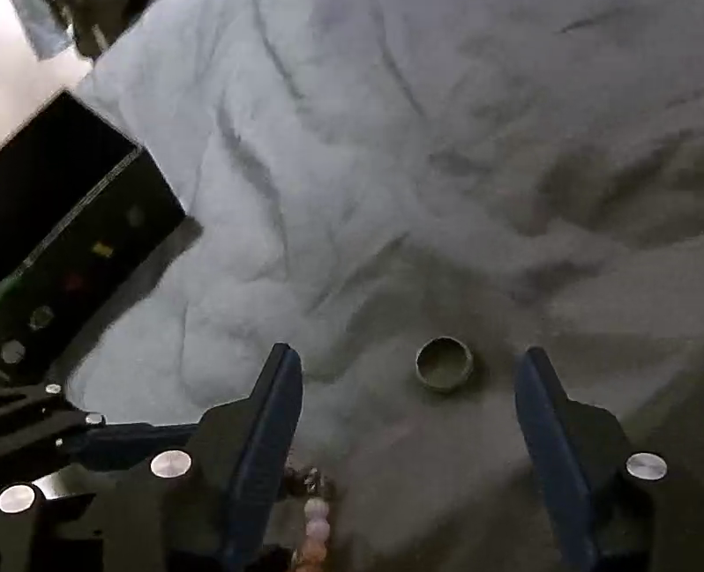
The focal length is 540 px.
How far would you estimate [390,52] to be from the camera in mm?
316

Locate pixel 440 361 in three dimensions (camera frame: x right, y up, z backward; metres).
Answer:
(0.031, -0.027, -0.188)

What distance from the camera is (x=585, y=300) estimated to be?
0.574 feet

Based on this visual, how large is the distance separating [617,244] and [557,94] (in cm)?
9.1

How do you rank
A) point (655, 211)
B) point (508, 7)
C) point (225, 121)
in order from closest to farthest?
1. point (655, 211)
2. point (508, 7)
3. point (225, 121)

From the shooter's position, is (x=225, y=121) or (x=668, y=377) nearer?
(x=668, y=377)

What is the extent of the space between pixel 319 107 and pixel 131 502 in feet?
0.905

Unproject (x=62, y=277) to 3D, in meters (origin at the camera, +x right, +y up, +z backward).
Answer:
(-0.162, 0.001, -0.274)

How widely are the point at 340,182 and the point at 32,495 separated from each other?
8.64 inches

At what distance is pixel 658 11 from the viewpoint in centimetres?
24.1

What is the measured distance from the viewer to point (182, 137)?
360 mm

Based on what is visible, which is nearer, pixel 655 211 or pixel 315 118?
pixel 655 211

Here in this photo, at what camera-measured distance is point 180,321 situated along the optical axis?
26.2 centimetres

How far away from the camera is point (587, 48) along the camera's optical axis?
0.819ft

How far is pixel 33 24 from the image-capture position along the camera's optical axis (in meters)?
1.137

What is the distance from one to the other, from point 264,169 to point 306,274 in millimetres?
89

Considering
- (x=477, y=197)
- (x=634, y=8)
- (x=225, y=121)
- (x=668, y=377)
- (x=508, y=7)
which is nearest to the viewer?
(x=668, y=377)

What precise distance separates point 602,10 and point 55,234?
0.331 metres

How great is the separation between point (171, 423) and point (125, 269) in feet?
0.394

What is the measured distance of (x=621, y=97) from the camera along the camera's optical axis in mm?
217

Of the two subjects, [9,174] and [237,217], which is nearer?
[237,217]

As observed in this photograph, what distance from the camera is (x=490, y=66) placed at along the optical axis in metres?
0.273

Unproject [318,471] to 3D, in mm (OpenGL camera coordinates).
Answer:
(-13, -66, -186)
